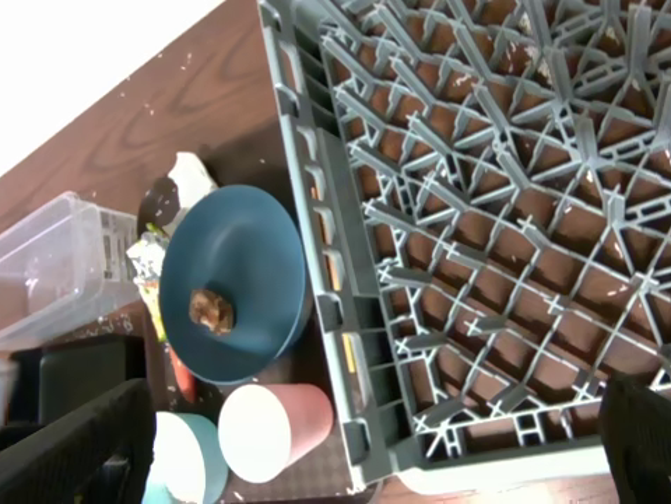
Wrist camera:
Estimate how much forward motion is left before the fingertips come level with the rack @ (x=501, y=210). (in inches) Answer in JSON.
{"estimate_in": 11.4}
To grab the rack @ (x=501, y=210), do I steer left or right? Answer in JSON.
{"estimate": "right"}
